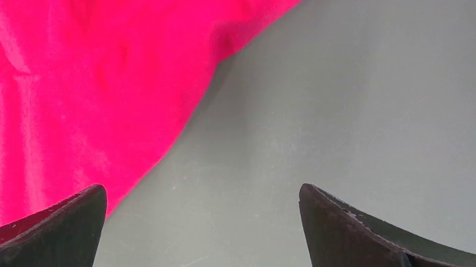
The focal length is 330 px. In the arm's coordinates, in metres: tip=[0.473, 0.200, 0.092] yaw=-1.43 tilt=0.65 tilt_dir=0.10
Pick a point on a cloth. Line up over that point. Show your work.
Cloth: pixel (83, 49)
Going straight down, the gripper lands at: (200, 153)
Gap right in the picture ≈ -0.064 m
Gap up in the picture ≈ 0.066 m
Picture right, in the arm's axes = (cos(yaw), sin(yaw)) = (cos(-1.43), sin(-1.43)) = (0.140, -0.990)
Picture up, in the arm's axes = (-sin(yaw), cos(yaw)) = (0.990, 0.140)
Move = gap right × picture right + gap up × picture up = -0.064 × (0.140, -0.990) + 0.066 × (0.990, 0.140) = (0.056, 0.073) m
Target = tip + move = (0.473, 0.200) + (0.056, 0.073) = (0.529, 0.273) m
Length of the move = √(0.056² + 0.073²) = 0.092 m
Lined up before moving (within 0.02 m)? 0.092 ≥ 0.02, so no
